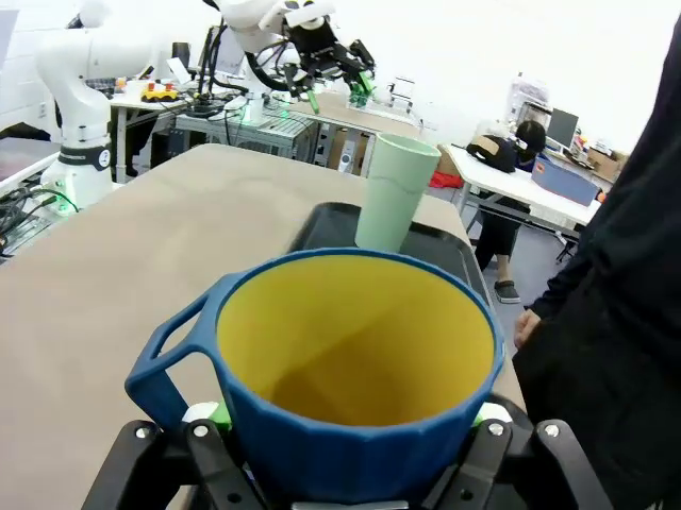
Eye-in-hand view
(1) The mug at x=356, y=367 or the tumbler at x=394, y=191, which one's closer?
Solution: The mug.
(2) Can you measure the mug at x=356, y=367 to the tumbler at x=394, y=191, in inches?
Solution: 15 inches.
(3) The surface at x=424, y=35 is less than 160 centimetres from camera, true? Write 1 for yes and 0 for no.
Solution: 0
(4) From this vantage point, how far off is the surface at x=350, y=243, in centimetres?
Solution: 55 centimetres.
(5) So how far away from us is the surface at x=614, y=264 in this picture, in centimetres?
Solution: 34 centimetres.
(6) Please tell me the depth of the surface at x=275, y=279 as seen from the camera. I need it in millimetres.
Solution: 113 millimetres.
